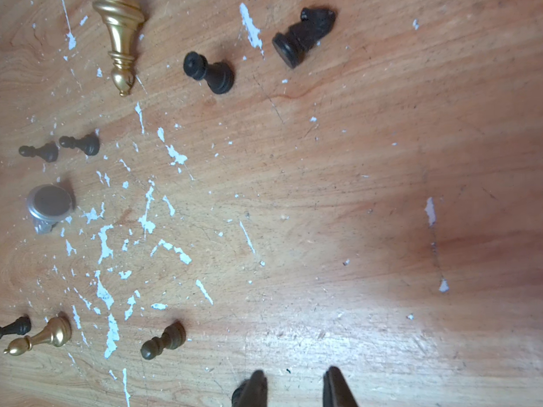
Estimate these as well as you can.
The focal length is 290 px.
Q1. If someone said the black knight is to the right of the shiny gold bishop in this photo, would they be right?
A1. Yes

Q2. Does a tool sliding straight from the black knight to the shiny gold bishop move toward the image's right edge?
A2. No

